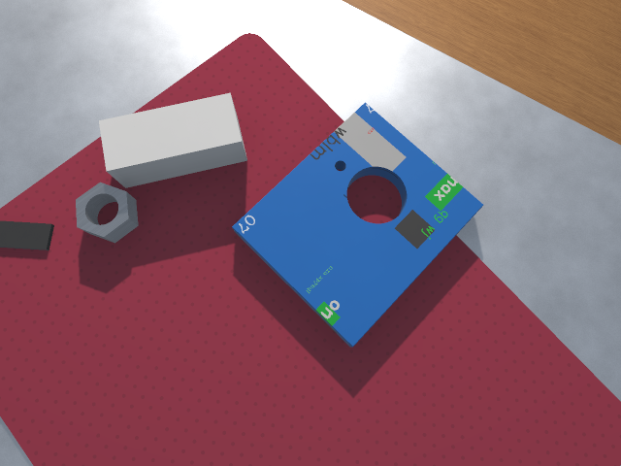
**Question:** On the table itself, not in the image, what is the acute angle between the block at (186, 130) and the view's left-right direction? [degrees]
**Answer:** 14°

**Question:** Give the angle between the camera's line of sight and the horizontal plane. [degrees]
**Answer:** 76°

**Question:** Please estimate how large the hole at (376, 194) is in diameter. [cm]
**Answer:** 4.7 cm

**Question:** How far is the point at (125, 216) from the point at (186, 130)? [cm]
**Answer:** 8.0 cm

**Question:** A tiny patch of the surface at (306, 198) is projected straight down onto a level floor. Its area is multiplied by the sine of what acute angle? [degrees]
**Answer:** 90°

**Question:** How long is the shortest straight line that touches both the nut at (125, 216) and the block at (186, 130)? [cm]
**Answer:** 0.6 cm

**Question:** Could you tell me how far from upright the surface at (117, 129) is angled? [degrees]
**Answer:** 90°

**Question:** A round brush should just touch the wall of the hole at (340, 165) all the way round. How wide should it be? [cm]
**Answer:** 0.9 cm

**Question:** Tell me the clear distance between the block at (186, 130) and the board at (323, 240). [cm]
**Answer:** 3.8 cm

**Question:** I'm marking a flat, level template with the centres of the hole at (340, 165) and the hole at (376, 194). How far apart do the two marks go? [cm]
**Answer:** 3.7 cm

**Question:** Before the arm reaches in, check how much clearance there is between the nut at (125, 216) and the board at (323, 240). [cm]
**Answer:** 7.8 cm

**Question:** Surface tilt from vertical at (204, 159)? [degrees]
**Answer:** 0°

